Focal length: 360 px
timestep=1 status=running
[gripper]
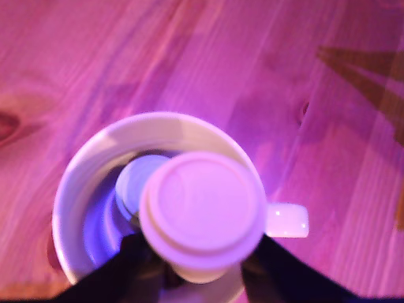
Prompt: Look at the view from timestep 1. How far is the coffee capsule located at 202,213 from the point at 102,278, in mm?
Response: 29

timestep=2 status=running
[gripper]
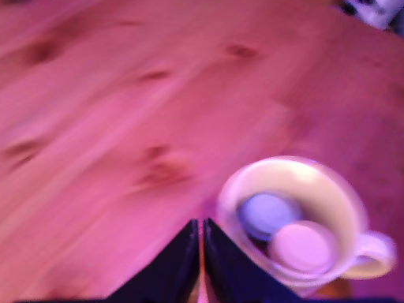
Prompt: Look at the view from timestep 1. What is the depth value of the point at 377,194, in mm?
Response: 238

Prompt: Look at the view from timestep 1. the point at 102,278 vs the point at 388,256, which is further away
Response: point at 388,256

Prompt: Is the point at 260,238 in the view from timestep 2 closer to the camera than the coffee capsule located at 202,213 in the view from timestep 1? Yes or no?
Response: no

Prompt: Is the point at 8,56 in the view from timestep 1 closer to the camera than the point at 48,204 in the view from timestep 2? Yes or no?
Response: yes

